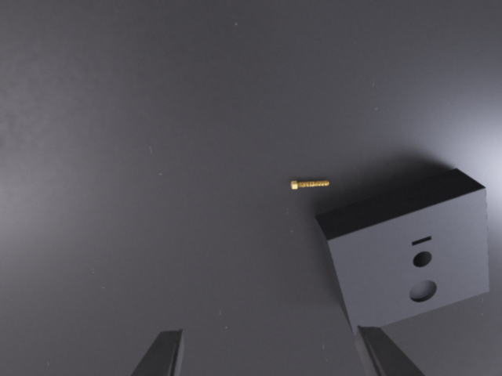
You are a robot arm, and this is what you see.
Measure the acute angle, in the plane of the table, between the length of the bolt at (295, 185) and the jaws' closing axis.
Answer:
approximately 1 deg
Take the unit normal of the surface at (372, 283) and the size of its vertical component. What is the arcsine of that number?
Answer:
approximately 90 deg
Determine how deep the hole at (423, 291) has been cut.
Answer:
approximately 0.6cm
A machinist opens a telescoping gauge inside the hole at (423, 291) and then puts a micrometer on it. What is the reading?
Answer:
approximately 3.1cm
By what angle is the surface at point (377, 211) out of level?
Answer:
approximately 90 deg
